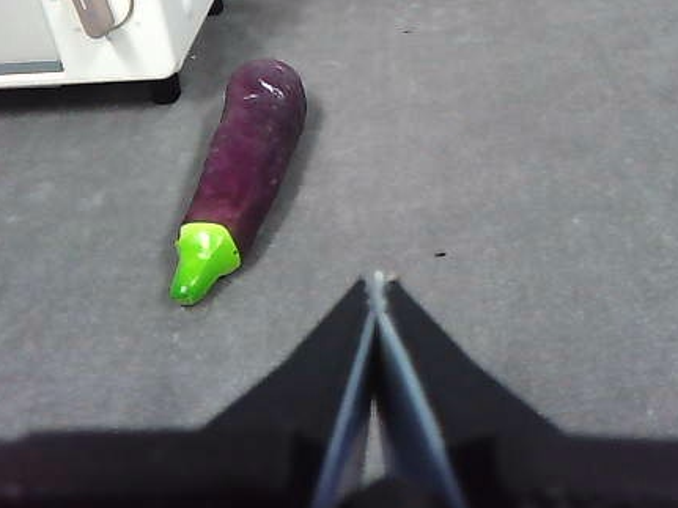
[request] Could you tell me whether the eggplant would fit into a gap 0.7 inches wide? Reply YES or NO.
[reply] NO.
